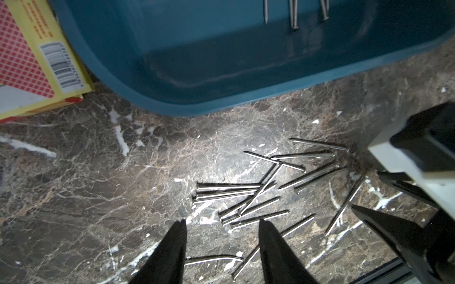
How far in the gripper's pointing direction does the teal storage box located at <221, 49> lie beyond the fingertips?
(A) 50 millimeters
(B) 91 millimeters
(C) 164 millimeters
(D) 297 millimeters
B
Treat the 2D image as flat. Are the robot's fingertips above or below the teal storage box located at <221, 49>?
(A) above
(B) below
B
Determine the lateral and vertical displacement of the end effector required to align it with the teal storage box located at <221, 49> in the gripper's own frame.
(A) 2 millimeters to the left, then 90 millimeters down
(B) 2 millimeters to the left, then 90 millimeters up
B
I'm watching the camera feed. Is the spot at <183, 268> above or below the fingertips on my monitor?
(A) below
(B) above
A
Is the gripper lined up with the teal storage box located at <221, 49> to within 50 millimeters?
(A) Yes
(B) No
B
